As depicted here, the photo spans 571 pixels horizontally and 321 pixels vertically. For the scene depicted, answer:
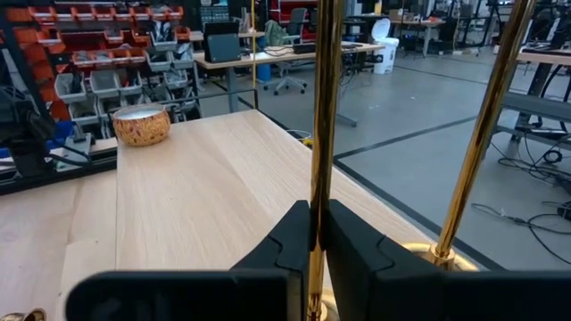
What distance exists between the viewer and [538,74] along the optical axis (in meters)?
2.221

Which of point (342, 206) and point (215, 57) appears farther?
point (215, 57)

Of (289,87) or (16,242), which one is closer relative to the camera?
(16,242)

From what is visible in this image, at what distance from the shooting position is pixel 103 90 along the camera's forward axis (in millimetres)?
1898

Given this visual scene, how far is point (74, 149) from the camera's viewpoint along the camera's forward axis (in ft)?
1.991

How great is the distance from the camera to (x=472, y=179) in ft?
0.419

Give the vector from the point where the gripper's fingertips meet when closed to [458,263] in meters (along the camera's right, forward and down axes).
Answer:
(0.081, 0.043, 0.035)

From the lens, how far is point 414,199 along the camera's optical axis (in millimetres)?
1897

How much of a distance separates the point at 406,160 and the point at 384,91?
2034 millimetres

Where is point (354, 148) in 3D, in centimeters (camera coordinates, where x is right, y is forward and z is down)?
(60.3, 257.5, -12.8)

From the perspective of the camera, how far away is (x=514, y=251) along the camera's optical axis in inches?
58.19

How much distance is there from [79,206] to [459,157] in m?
2.591

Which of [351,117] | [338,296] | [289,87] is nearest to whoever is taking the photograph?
[338,296]

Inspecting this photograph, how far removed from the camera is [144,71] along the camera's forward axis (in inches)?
79.78

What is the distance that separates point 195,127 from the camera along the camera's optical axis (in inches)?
15.55

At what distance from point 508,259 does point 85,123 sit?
264.2 cm

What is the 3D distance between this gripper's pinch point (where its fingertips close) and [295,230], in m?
0.033

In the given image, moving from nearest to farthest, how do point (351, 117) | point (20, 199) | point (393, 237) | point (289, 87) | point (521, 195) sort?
point (393, 237)
point (20, 199)
point (521, 195)
point (351, 117)
point (289, 87)

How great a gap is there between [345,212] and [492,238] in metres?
1.888

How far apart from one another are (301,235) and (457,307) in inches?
1.69

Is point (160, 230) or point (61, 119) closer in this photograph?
point (160, 230)

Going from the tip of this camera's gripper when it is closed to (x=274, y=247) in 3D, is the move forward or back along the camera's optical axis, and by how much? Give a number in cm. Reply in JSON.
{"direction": "back", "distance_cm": 4.2}

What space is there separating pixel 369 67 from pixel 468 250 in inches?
156.45

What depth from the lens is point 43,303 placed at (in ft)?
1.064

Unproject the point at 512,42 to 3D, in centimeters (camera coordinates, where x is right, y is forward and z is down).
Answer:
(8.0, 10.1, -4.3)

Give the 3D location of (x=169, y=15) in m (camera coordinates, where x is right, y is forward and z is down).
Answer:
(-0.806, 1.953, -1.007)

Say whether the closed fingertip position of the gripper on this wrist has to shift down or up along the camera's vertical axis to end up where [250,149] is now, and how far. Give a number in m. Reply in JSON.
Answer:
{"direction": "up", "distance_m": 0.034}
